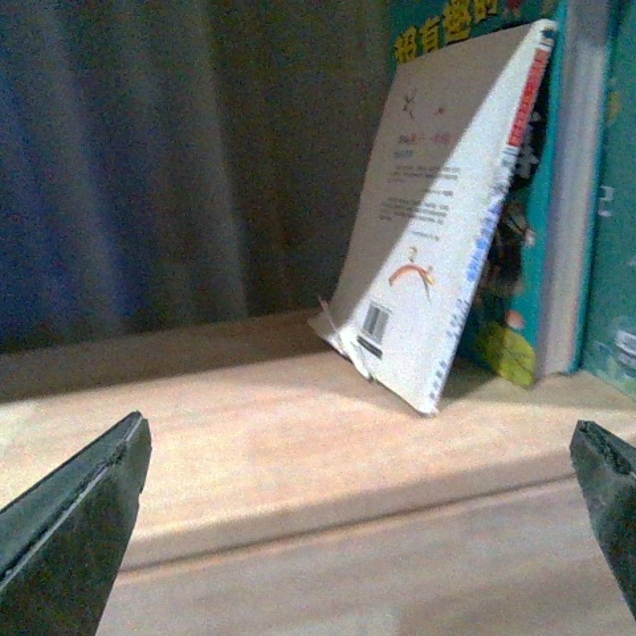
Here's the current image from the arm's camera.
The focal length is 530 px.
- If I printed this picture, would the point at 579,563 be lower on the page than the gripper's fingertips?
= yes
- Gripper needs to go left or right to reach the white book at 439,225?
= right
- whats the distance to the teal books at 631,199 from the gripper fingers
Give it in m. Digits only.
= 0.244
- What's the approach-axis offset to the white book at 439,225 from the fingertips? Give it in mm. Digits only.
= 208
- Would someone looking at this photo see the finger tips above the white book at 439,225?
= no
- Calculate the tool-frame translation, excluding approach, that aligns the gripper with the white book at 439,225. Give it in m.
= right 0.063 and down 0.031
